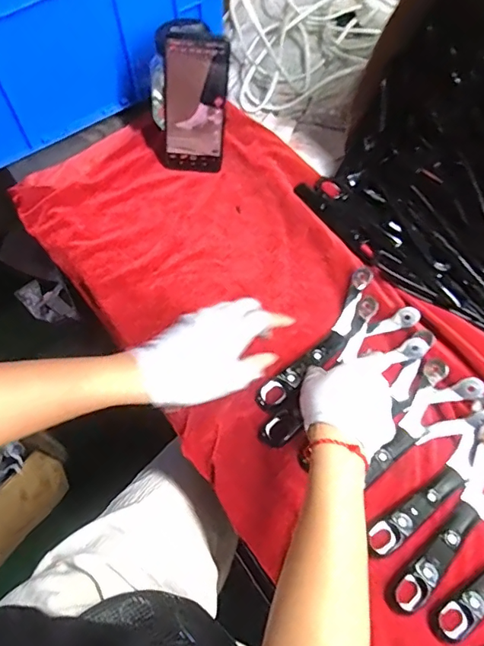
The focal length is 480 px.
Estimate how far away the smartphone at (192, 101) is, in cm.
60.9
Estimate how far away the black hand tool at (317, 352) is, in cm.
54.7
